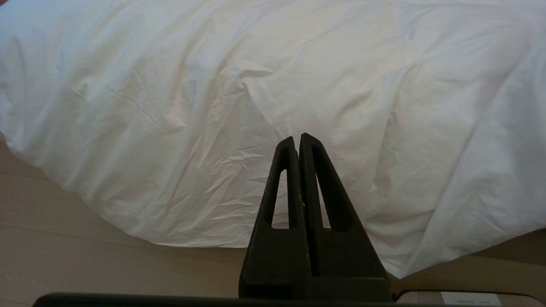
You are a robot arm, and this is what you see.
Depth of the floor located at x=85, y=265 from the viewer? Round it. 0.86 metres
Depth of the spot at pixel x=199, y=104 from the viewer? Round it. 0.46 metres
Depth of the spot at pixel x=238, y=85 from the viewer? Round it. 0.44 metres
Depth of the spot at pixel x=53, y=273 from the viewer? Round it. 0.85 metres
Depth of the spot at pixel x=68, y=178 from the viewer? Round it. 0.58 metres
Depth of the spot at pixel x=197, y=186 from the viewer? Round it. 0.51 metres
